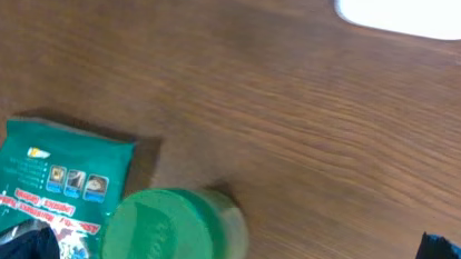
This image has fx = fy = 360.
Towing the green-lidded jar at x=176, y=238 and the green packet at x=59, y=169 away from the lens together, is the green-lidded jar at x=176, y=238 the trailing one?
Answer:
Yes
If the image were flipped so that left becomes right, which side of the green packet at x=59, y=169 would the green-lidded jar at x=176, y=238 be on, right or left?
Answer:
Left
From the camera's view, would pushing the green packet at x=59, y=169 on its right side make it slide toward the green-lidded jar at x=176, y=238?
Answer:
No
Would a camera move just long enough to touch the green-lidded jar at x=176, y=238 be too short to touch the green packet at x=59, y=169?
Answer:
Yes
